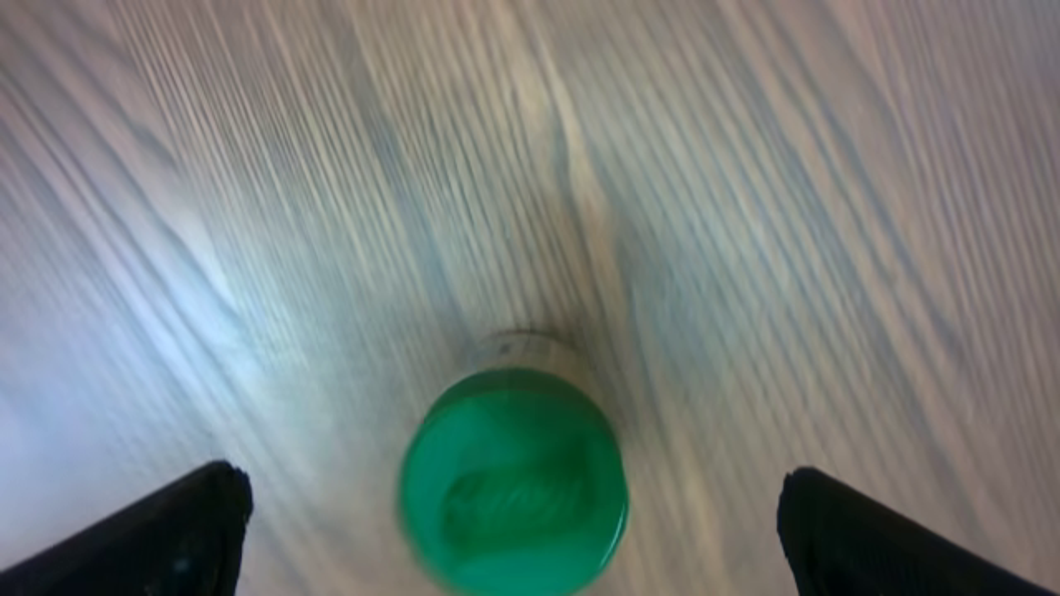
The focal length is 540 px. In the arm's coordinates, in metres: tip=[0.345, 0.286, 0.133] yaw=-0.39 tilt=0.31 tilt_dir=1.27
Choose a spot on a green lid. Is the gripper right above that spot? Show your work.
Green lid: pixel (514, 497)
Spot straight below the gripper: (530, 404)
Error right in the picture ≈ -0.004 m
Error up in the picture ≈ -0.024 m
Picture right, in the arm's axes = (cos(yaw), sin(yaw)) = (cos(-0.39), sin(-0.39)) = (0.925, -0.380)
Picture up, in the arm's axes = (-sin(yaw), cos(yaw)) = (0.380, 0.925)
Move = error right * picture right + error up * picture up = -0.004 * (0.925, -0.380) + (-0.024) * (0.380, 0.925) = (-0.013, -0.021) m
Goal = tip + move = (0.345, 0.286) + (-0.013, -0.021) = (0.332, 0.265) m
Distance to move = sqrt((-0.013)^2 + (-0.021)^2) = 0.025 m
Lined up (within 0.02 m)? 0.025 >= 0.02, so no
